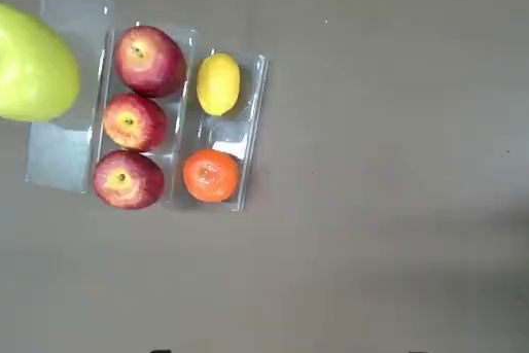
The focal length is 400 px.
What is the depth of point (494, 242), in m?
0.626
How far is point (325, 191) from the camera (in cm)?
62.3
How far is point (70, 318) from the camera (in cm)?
66.5
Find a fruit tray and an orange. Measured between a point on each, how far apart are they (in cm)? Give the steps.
Fruit tray: at (68, 145), depth ≈ 48.5 cm
Orange: at (210, 169), depth ≈ 54.4 cm
Gap across the image ≈ 16.1 cm
Depth gap = 54.4 - 48.5 = 5.9 cm
Straight-line distance = √(gap across the image² + depth gap²) = √(16.1² + 5.9²) = 17.1 cm
